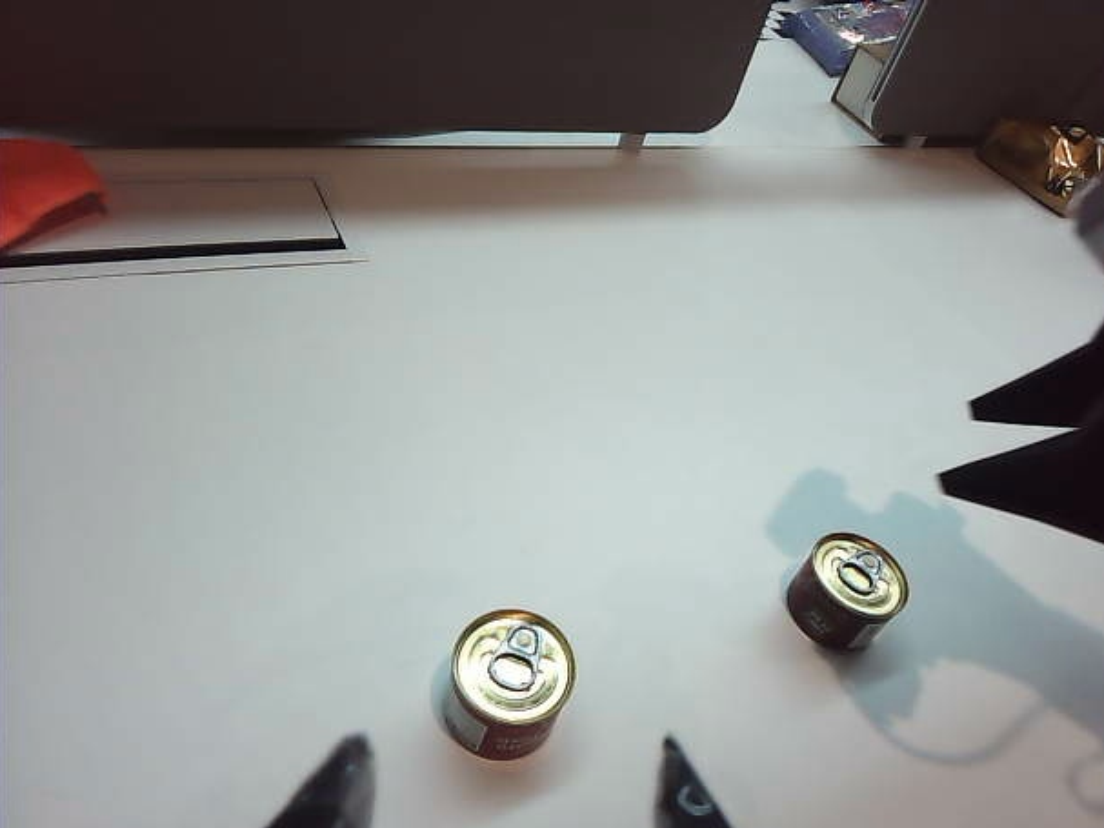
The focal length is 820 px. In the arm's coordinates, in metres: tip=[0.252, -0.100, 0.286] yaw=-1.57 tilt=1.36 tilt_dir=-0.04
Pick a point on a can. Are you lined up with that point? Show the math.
Can: pixel (511, 686)
Going straight down, the gripper lands: below the image
Gap right in the image ~ 0.017 m
Gap up in the image ~ 0.147 m
Image right, in the arm's axes = (cos(yaw), sin(yaw)) = (cos(-1.57), sin(-1.57)) = (0.001, -1.000)
Image up, in the arm's axes = (-sin(yaw), cos(yaw)) = (1.000, 0.001)
Move = gap right * image right + gap up * image up = 0.017 * (0.001, -1.000) + 0.147 * (1.000, 0.001) = (0.147, -0.017) m
Goal = tip + move = (0.252, -0.100) + (0.147, -0.017) = (0.399, -0.117) m
Length of the move = sqrt(0.147**2 + (-0.017)**2) = 0.148 m
Lined up (within 0.02 m)? 0.148 >= 0.02, so no
